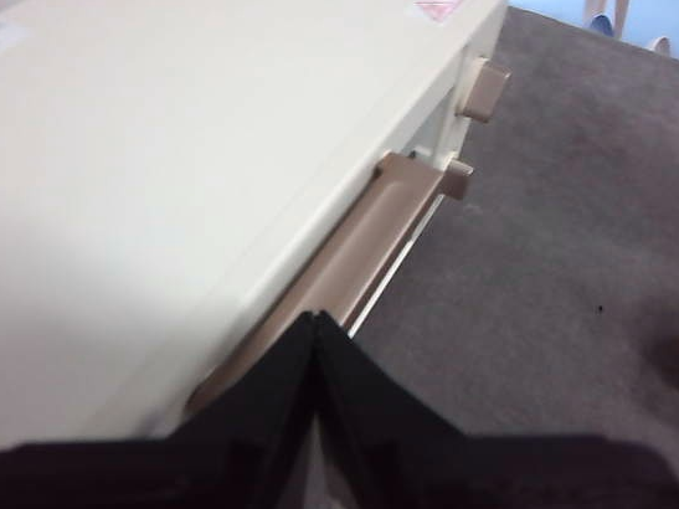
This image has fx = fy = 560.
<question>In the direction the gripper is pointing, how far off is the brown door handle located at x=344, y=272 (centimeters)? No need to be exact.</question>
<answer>8</answer>
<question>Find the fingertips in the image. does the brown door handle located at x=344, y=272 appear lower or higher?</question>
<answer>higher</answer>
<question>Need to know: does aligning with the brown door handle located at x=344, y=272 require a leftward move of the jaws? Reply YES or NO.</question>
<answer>NO</answer>
